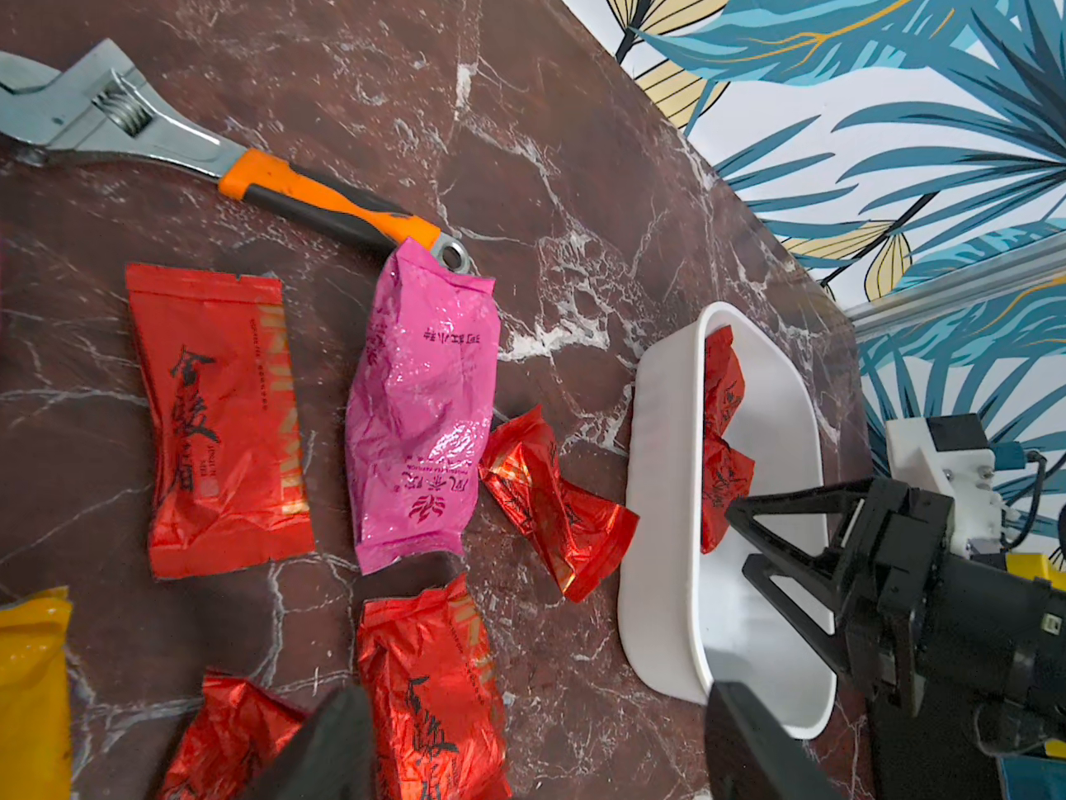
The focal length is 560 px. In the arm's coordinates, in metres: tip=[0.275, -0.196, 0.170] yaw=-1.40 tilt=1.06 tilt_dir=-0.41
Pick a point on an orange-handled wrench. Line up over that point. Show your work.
Orange-handled wrench: pixel (294, 196)
Spot straight below the gripper: (233, 656)
Error right in the picture ≈ -0.010 m, after correcting for the viewing angle (in raw pixels, the point is right of the landing spot)
Error up in the picture ≈ 0.175 m
Picture right, in the arm's axes = (cos(yaw), sin(yaw)) = (cos(-1.40), sin(-1.40)) = (0.170, -0.985)
Picture up, in the arm's axes = (-sin(yaw), cos(yaw)) = (0.985, 0.170)
Move = error right · picture right + error up · picture up = -0.010 · (0.170, -0.985) + 0.175 · (0.985, 0.170) = (0.171, 0.040) m
Target = tip + move = (0.275, -0.196) + (0.171, 0.040) = (0.446, -0.156) m
Distance to move = √(0.171² + 0.040²) = 0.176 m
Lined up to begin with (within 0.02 m)? 0.176 ≥ 0.02, so no
